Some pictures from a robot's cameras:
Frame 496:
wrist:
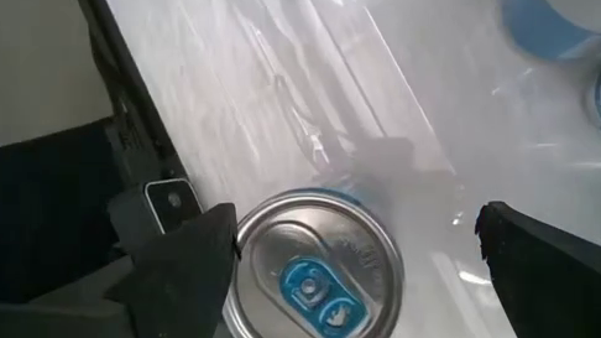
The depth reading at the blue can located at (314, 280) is 5 inches.
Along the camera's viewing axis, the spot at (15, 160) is 17 inches out.
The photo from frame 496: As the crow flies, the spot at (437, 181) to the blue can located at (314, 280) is 5 inches.
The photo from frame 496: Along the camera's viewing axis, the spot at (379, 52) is 9 inches out.
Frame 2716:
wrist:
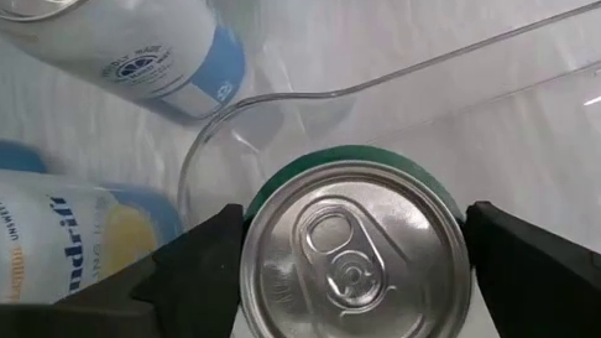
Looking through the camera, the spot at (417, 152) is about 9 inches away.
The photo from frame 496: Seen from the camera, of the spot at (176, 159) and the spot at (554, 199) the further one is the spot at (176, 159).
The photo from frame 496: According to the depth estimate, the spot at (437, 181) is 9 inches from the camera.
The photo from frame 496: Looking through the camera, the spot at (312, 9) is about 10 inches away.
